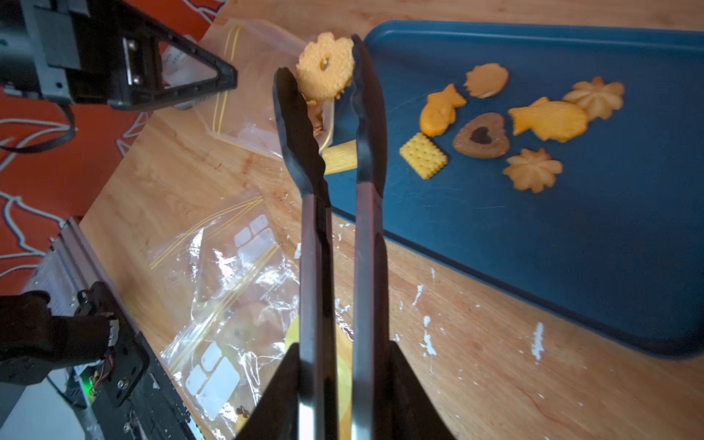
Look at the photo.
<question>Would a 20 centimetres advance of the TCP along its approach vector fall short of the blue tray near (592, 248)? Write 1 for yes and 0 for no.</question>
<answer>0</answer>
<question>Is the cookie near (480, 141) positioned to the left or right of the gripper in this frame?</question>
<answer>right</answer>
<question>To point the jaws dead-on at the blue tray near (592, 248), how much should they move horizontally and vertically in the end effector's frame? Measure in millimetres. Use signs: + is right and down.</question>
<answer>[214, 32]</answer>
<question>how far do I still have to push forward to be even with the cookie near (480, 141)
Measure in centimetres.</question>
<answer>20.4</answer>
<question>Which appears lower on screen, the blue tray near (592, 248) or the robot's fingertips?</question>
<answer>the robot's fingertips</answer>
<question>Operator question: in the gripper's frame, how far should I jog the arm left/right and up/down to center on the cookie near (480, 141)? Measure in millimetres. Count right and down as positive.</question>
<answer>[142, -36]</answer>
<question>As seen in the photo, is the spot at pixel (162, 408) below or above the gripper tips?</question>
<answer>below</answer>
